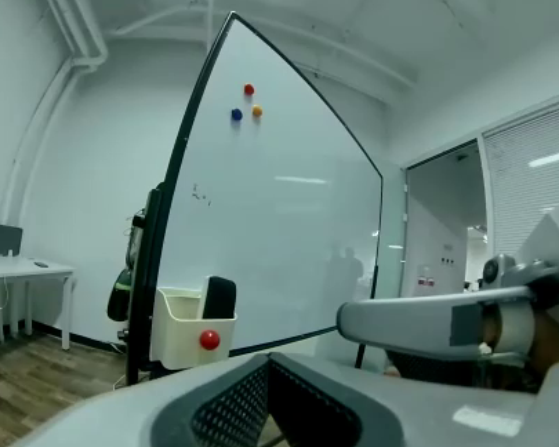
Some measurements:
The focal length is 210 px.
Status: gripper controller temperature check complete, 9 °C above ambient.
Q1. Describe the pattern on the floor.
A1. Brown wood-plank grain

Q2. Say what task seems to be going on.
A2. Possibly wiping the whiteboard with a robot

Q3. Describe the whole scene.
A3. A large, tilted-looking whiteboard with a dark frame stands in a white-walled room with exposed pipes overhead. A cream bin holding a dark object hangs at its lower edge, and a few round coloured magnets are stuck near its top. Parts of robotic equipment fill the foreground, with a white desk at the left and a doorway and window blinds at the right.

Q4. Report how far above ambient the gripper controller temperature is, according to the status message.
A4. 9 °C

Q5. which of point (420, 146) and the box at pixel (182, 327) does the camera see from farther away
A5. point (420, 146)

